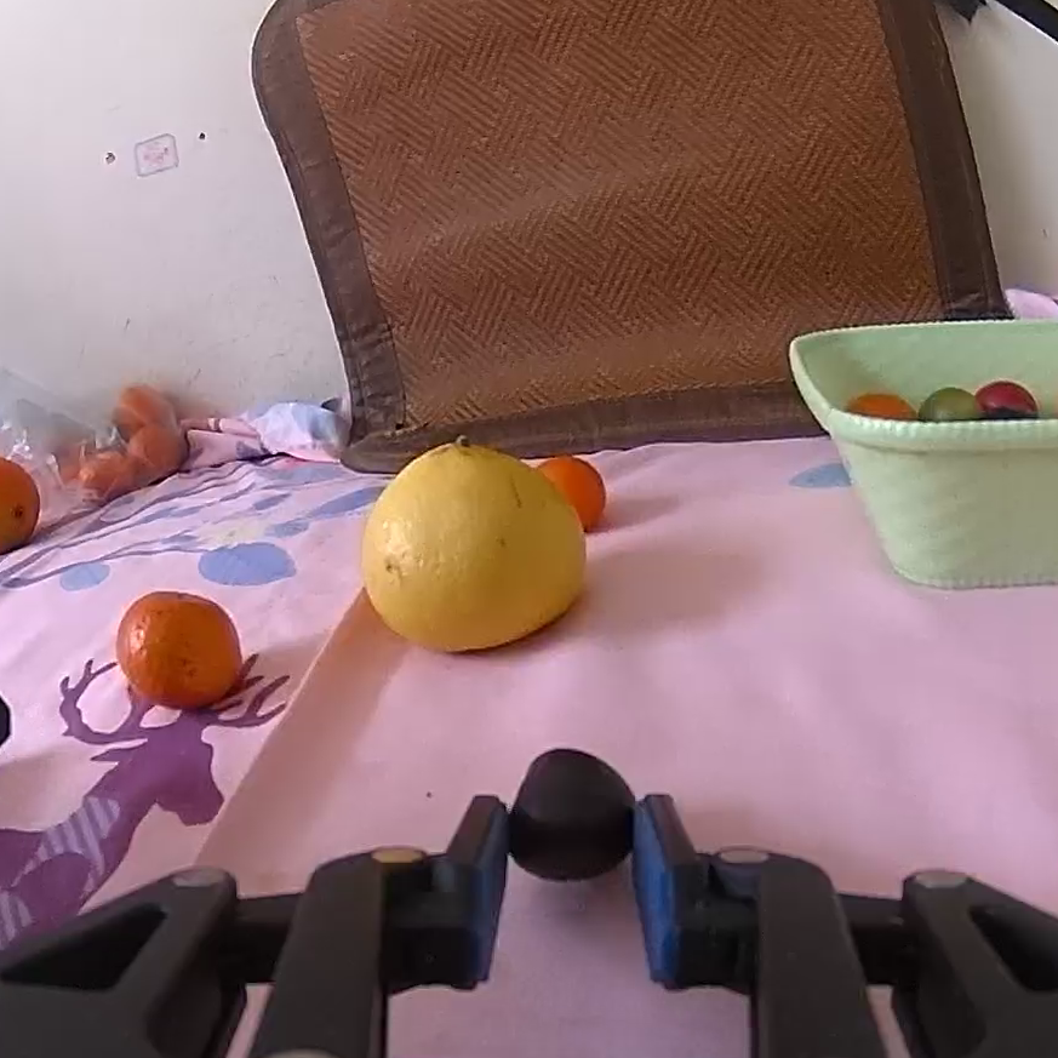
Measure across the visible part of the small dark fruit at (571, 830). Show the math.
True span: about 2.2 cm
Edges: (571, 749), (571, 881)
Span in the image = 881 - 749 = 132 px
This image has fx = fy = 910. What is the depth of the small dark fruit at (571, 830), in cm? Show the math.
Distance = focal length * true span / span in the image = 910 * 2.2 / 132 = 15.2 cm
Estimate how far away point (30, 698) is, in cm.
28.1
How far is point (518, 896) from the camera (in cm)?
17.2
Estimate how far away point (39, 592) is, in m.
0.379
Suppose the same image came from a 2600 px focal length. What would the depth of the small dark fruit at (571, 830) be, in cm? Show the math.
Distance = focal length * true span / span in the image = 2600 * 2.2 / 132 = 43.3 cm
